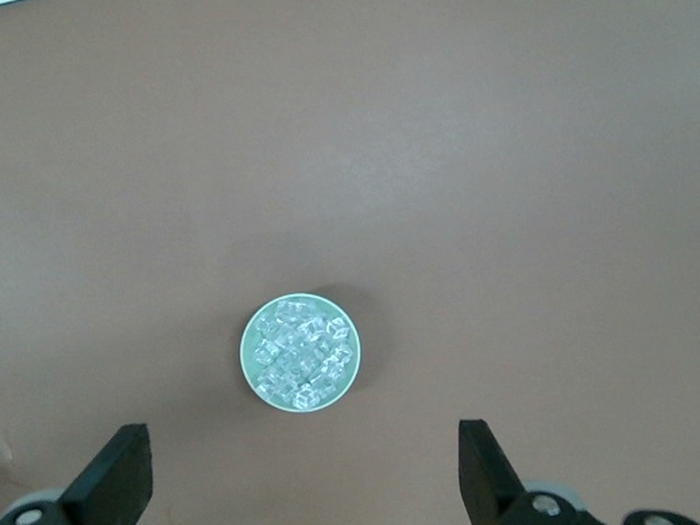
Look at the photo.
the spot at pixel x=370, y=490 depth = 65.5 centimeters.
Euclidean the spot at pixel x=300, y=73–the spot at pixel x=695, y=319 = 57.5 centimeters.
depth of the spot at pixel x=300, y=73 = 61.4 centimeters.
the spot at pixel x=606, y=223 distance from viewpoint = 64.3 centimeters.
the spot at pixel x=282, y=2 range from camera = 60.7 centimeters.
range to the spot at pixel x=116, y=417 = 63.5 centimeters.
